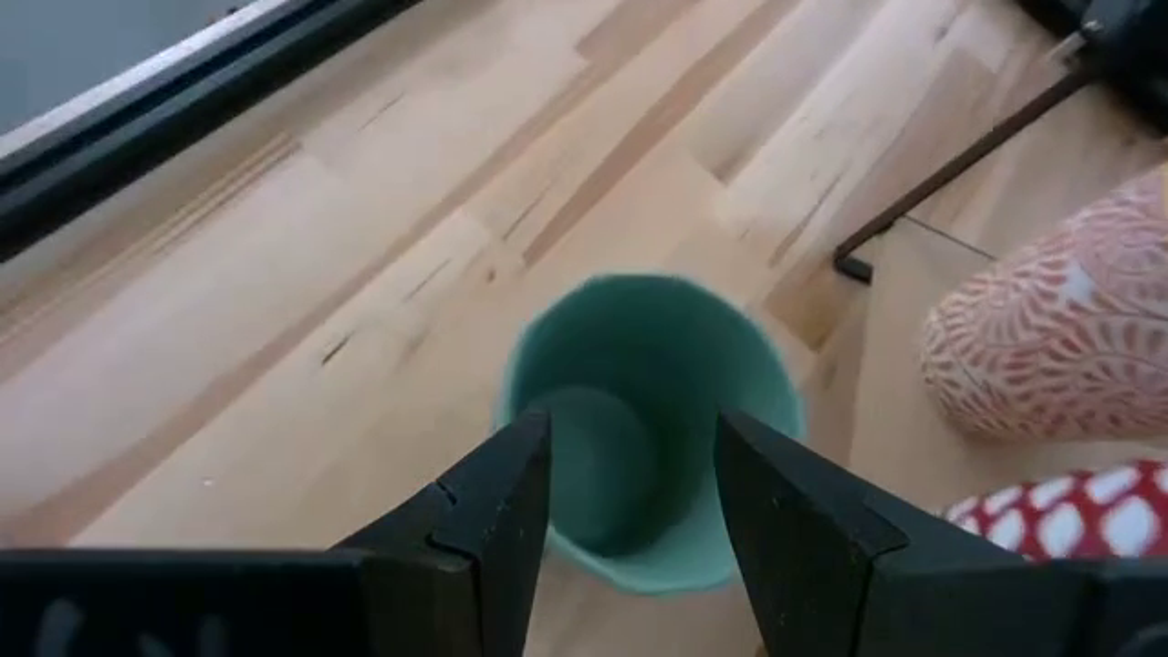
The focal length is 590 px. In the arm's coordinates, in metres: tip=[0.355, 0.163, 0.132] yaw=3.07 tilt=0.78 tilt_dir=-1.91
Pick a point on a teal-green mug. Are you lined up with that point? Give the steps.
Teal-green mug: pixel (643, 354)
Where the gripper would land if it went straight down: (527, 515)
Offset right in the picture ≈ 0.032 m
Offset up in the picture ≈ 0.050 m
Picture right, in the arm's axes = (cos(yaw), sin(yaw)) = (cos(3.07), sin(3.07)) = (-0.997, 0.072)
Picture up, in the arm's axes = (-sin(yaw), cos(yaw)) = (-0.072, -0.997)
Move = offset right * picture right + offset up * picture up = 0.032 * (-0.997, 0.072) + 0.050 * (-0.072, -0.997) = (-0.036, -0.048) m
Goal = tip + move = (0.355, 0.163) + (-0.036, -0.048) = (0.319, 0.115) m
Length of the move = sqrt((-0.036)^2 + (-0.048)^2) = 0.060 m
Lined up (within 0.02 m)? 0.060 >= 0.02, so no
